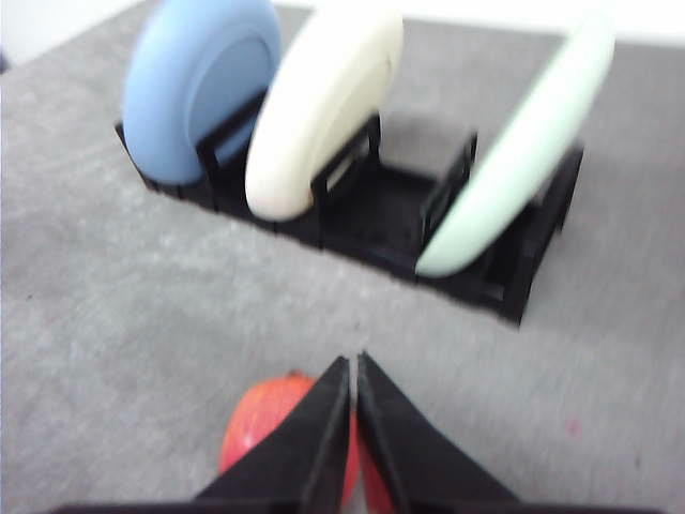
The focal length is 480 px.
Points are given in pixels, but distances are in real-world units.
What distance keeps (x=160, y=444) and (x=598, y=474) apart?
0.273 metres

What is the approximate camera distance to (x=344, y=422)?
10.1 cm

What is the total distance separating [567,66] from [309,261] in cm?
25.2

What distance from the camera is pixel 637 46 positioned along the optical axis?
595 mm

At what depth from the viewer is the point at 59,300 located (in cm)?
42.3

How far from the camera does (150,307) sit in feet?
1.329

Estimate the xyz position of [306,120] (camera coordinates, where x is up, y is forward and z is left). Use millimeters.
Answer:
(88, 314, 29)

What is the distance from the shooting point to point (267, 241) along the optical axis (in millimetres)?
444

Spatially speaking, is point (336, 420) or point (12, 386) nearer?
point (336, 420)

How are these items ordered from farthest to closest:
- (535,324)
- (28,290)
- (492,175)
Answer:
1. (28,290)
2. (535,324)
3. (492,175)

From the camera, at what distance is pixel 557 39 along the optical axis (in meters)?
0.633

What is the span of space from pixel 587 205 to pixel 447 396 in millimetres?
224

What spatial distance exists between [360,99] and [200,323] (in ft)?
0.708

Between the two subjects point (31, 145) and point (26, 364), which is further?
point (31, 145)

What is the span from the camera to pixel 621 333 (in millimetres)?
339

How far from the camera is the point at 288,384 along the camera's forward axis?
0.268 metres

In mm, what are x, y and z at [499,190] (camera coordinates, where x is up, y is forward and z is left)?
(34, 249, -76)

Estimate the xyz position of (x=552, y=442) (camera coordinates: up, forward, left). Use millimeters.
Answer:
(-114, 295, -122)

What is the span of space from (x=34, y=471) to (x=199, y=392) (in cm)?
11.4

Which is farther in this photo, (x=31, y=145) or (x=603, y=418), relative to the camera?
(x=31, y=145)

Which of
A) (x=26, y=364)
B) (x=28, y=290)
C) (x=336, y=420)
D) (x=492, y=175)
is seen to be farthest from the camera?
(x=28, y=290)

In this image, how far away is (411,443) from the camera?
0.269ft

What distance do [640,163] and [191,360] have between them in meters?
0.433
